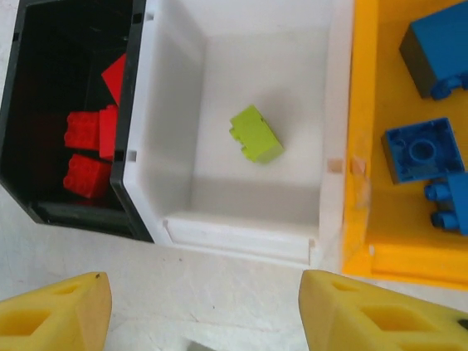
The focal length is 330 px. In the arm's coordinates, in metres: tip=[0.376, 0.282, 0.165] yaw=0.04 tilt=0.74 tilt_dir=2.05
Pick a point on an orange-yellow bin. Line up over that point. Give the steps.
Orange-yellow bin: pixel (360, 131)
Where the gripper would land: (271, 257)
Error right in the picture ≈ 0.050 m
Error up in the picture ≈ 0.059 m
Picture right, in the arm's axes = (cos(yaw), sin(yaw)) = (cos(0.04), sin(0.04)) = (0.999, 0.040)
Picture up, in the arm's axes = (-sin(yaw), cos(yaw)) = (-0.040, 0.999)
Move = error right × picture right + error up × picture up = 0.050 × (0.999, 0.040) + 0.059 × (-0.040, 0.999) = (0.048, 0.061) m
Target = tip + move = (0.376, 0.282) + (0.048, 0.061) = (0.424, 0.343) m
Distance to move = √(0.048² + 0.061²) = 0.078 m
Lined up already (within 0.02 m)? 0.078 ≥ 0.02, so no
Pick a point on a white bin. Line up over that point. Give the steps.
White bin: pixel (178, 114)
Where the gripper would land: (271, 257)
Error right in the picture ≈ -0.056 m
Error up in the picture ≈ 0.095 m
Picture right, in the arm's axes = (cos(yaw), sin(yaw)) = (cos(0.04), sin(0.04)) = (0.999, 0.040)
Picture up, in the arm's axes = (-sin(yaw), cos(yaw)) = (-0.040, 0.999)
Move = error right × picture right + error up × picture up = -0.056 × (0.999, 0.040) + 0.095 × (-0.040, 0.999) = (-0.060, 0.093) m
Target = tip + move = (0.376, 0.282) + (-0.060, 0.093) = (0.316, 0.375) m
Distance to move = √((-0.060)² + 0.093²) = 0.111 m
Lined up already (within 0.02 m)? 0.111 ≥ 0.02, so no
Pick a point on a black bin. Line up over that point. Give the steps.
Black bin: pixel (21, 74)
Where the gripper would land: (271, 257)
Error right in the picture ≈ -0.174 m
Error up in the picture ≈ 0.135 m
Picture right, in the arm's axes = (cos(yaw), sin(yaw)) = (cos(0.04), sin(0.04)) = (0.999, 0.040)
Picture up, in the arm's axes = (-sin(yaw), cos(yaw)) = (-0.040, 0.999)
Move = error right × picture right + error up × picture up = -0.174 × (0.999, 0.040) + 0.135 × (-0.040, 0.999) = (-0.179, 0.128) m
Target = tip + move = (0.376, 0.282) + (-0.179, 0.128) = (0.197, 0.410) m
Distance to move = √((-0.179)² + 0.128²) = 0.220 m
Lined up already (within 0.02 m)? 0.220 ≥ 0.02, so no
